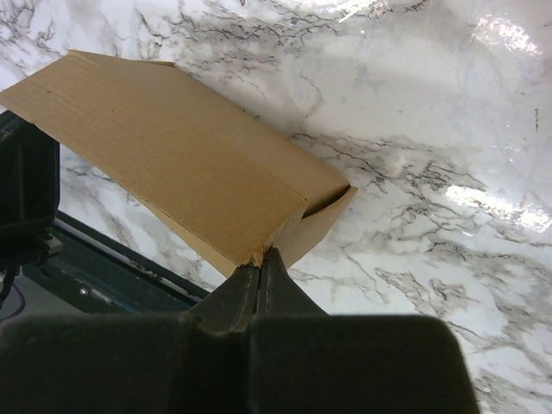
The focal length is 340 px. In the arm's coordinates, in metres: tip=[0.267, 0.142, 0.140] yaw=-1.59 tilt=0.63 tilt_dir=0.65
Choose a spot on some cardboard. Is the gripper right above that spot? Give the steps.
Cardboard: pixel (235, 189)
Where the gripper would land: (285, 231)
Offset right in the image ≈ -0.020 m
Offset up in the image ≈ 0.024 m
Image right, in the arm's axes = (cos(yaw), sin(yaw)) = (cos(-1.59), sin(-1.59)) = (-0.019, -1.000)
Image up, in the arm's axes = (-sin(yaw), cos(yaw)) = (1.000, -0.019)
Move = offset right · image right + offset up · image up = -0.020 · (-0.019, -1.000) + 0.024 · (1.000, -0.019) = (0.024, 0.020) m
Goal = tip + move = (0.267, 0.142) + (0.024, 0.020) = (0.291, 0.162) m
Length of the move = √(0.024² + 0.020²) = 0.031 m
Lined up (within 0.02 m)? 0.031 ≥ 0.02, so no
